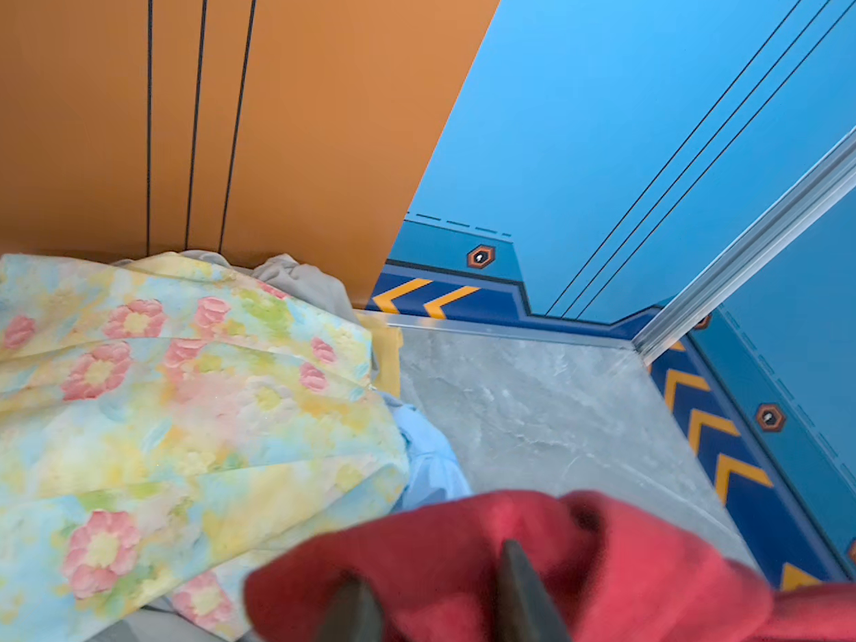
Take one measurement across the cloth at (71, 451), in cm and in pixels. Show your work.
Physical span ≈ 31.0 cm
Endpoints: (23, 256), (113, 622)
Span in the image = sqrt((113 - 23)^2 + (622 - 256)^2) = 377 px
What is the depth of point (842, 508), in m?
0.646
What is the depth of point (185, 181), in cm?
47.8
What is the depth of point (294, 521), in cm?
35.1
